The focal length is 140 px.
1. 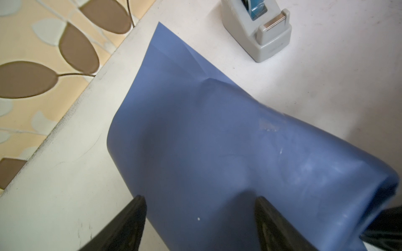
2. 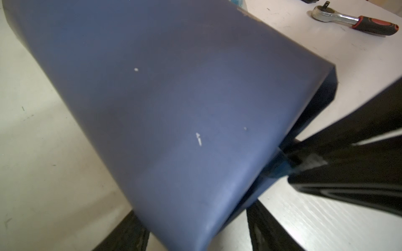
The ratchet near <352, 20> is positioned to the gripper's right.
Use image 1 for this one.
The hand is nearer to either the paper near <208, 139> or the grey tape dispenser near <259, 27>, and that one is the paper.
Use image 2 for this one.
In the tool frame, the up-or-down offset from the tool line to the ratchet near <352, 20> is 133 mm up.
